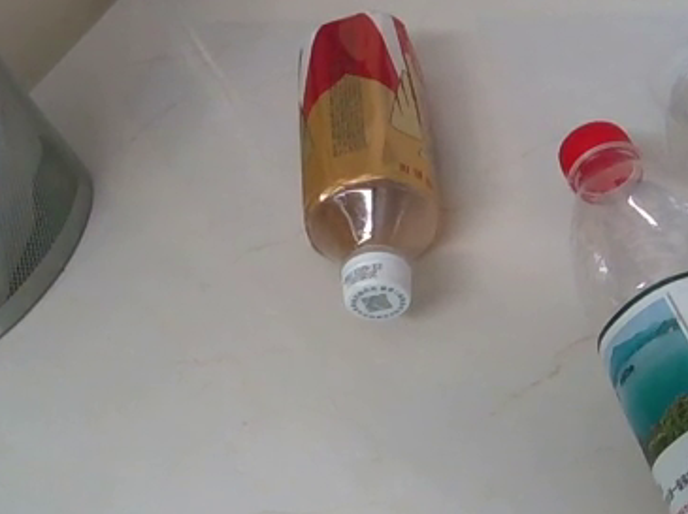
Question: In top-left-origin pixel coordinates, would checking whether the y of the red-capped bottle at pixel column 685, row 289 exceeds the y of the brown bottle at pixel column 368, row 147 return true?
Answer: yes

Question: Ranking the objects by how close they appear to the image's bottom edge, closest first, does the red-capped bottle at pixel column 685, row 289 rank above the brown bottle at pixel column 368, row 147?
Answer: yes

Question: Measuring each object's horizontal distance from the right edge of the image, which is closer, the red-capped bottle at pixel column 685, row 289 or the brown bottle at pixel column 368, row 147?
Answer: the red-capped bottle

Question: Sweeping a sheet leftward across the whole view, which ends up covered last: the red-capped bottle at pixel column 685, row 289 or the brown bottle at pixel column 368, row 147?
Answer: the brown bottle

